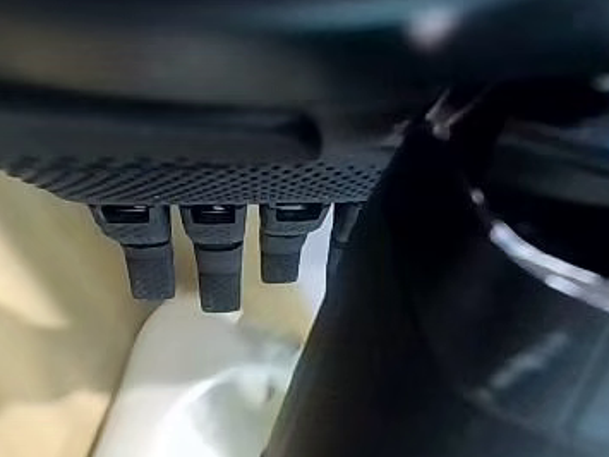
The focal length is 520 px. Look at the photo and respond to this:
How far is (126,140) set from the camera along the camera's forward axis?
6.1 centimetres

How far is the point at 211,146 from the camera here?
0.064 metres

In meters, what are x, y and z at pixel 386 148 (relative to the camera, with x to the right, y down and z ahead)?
(0.010, -0.010, 0.068)

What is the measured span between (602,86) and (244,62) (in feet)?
0.121

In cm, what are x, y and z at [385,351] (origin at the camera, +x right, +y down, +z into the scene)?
(0.9, 1.4, 6.0)

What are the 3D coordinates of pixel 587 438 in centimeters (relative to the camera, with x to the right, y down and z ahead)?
(2.9, 2.2, 5.6)

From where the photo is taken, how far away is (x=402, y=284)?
59 mm

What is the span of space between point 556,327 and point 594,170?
1.8cm

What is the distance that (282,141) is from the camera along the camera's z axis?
0.063 metres

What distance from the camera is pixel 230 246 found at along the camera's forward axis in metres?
0.149

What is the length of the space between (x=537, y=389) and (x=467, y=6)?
0.123 feet

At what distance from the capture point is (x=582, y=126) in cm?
5.7

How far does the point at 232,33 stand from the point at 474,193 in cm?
2.9

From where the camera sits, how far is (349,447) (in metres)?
0.064

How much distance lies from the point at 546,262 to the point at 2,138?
60 mm

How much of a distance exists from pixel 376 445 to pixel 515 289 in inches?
0.99

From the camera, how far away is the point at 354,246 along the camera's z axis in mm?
67

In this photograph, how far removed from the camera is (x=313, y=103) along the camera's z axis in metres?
0.057
